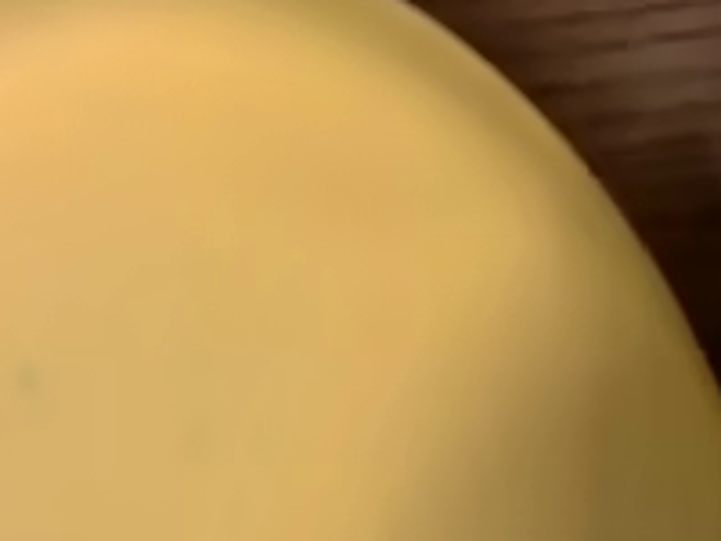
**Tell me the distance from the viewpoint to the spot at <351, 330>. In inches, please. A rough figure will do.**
The spot at <351, 330> sits 7 inches from the camera.

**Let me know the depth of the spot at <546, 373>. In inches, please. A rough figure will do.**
The camera sees the spot at <546, 373> at a depth of 6 inches.

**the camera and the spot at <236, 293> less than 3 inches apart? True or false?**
false

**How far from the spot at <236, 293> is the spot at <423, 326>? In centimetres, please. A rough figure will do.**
The vector from the spot at <423, 326> to the spot at <236, 293> has a length of 3 centimetres.

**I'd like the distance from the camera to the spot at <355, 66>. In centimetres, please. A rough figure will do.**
The spot at <355, 66> sits 16 centimetres from the camera.

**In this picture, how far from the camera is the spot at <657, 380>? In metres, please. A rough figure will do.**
Seen from the camera, the spot at <657, 380> lies at a depth of 0.15 metres.

